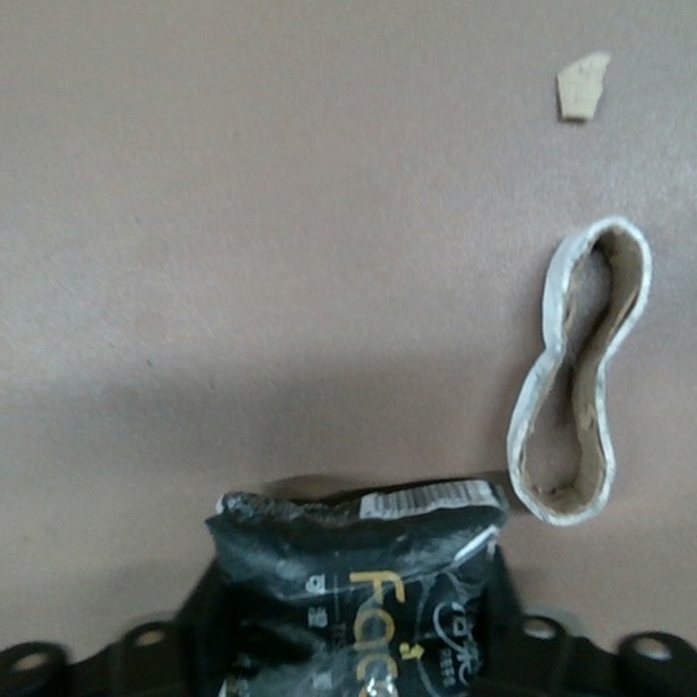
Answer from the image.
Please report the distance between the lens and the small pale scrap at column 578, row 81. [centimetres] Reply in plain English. In camera coordinates, the small pale scrap at column 578, row 81 has a depth of 14.9cm.
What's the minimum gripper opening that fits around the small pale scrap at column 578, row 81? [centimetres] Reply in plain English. A gripper closing on the small pale scrap at column 578, row 81 needs an opening of about 1.1cm.
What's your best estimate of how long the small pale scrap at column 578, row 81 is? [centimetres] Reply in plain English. The maximum extent of the small pale scrap at column 578, row 81 is roughly 1.6cm.
